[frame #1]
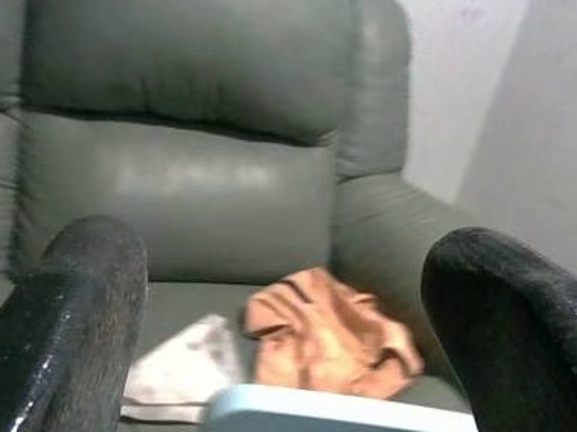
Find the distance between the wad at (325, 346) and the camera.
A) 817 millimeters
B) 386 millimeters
A)
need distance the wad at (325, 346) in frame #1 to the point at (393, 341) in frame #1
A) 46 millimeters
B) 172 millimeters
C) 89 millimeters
C)
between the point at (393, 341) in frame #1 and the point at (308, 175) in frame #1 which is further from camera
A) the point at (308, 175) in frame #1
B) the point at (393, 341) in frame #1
A)
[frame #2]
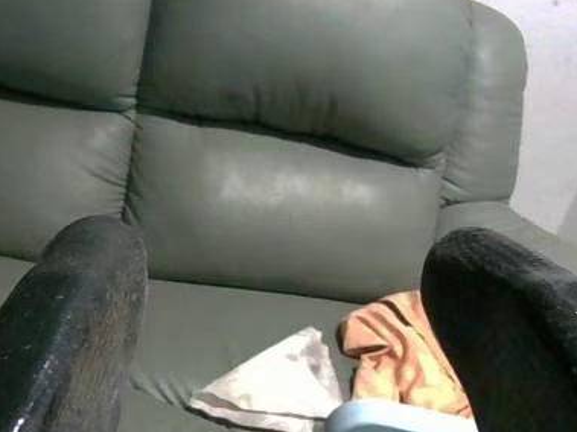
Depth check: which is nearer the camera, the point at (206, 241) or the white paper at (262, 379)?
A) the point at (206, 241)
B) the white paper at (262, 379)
B)
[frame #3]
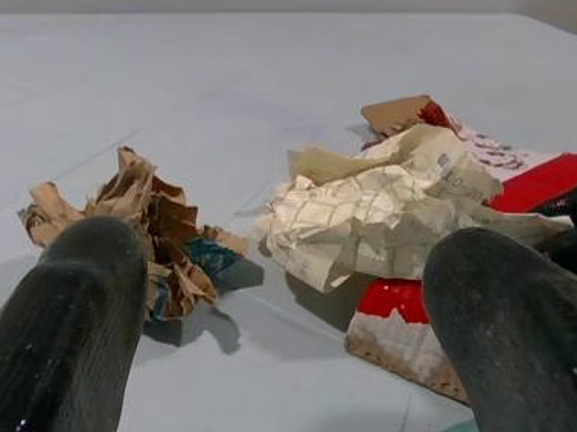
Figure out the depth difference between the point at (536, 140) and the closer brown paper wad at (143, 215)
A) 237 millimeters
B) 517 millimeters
A)
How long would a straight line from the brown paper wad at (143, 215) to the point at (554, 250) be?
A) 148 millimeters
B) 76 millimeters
A)
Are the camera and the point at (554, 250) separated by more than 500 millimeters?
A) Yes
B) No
B)
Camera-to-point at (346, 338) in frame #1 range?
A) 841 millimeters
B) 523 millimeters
A)
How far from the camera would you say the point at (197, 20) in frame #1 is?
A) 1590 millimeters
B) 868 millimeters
B)
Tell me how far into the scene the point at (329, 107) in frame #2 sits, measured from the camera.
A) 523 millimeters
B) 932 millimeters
B)
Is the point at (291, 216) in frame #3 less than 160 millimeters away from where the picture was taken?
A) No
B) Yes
A)
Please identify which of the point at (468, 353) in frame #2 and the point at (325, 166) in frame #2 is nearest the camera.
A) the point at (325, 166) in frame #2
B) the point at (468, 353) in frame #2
B)
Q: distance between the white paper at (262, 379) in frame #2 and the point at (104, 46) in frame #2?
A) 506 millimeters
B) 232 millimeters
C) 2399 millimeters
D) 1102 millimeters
A)
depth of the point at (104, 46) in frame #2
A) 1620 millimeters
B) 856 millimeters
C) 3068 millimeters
B)
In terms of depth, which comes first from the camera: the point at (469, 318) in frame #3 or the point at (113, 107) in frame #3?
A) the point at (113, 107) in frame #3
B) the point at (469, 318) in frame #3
B)
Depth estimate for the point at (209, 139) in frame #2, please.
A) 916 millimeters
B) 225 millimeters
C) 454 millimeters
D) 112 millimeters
A)
